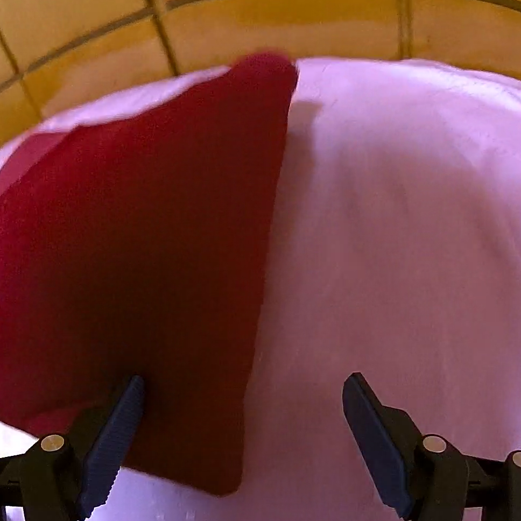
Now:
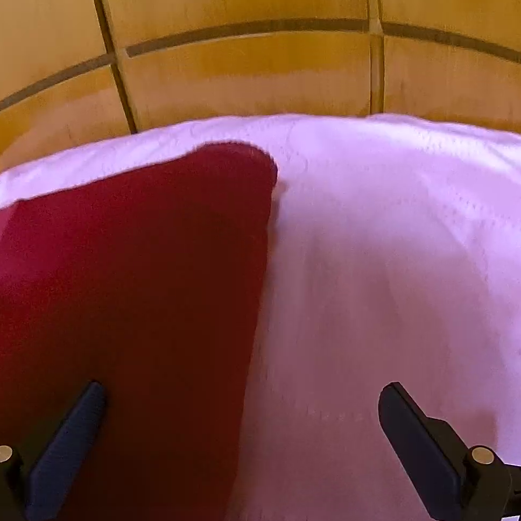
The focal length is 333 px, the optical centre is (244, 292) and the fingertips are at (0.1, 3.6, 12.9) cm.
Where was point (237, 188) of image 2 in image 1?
[266, 102]
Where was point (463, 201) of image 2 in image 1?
[478, 132]
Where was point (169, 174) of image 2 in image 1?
[208, 95]
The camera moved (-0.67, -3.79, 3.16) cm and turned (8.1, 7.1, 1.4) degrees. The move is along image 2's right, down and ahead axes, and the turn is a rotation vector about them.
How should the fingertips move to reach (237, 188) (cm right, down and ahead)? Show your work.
In image 1: (266, 102)
Lens distortion: too large to triangulate
Estimated depth ~ 18.9 cm
Right of the camera ~ -0.4 cm
Down from the camera ~ -6.1 cm
Offset = (right, down, depth) - fingertips = (-0.4, -6.1, 18.9) - (0.1, 3.6, 12.9) = (-0.5, -9.7, 6.0) cm
Between the fingers? no
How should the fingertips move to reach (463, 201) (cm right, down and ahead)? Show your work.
In image 1: (478, 132)
Lens distortion: too large to triangulate
Estimated depth ~ 23.0 cm
Right of the camera ~ 18.7 cm
Down from the camera ~ -7.7 cm
Offset = (right, down, depth) - fingertips = (18.7, -7.7, 23.0) - (0.1, 3.6, 12.9) = (18.6, -11.3, 10.1) cm
Between the fingers? no
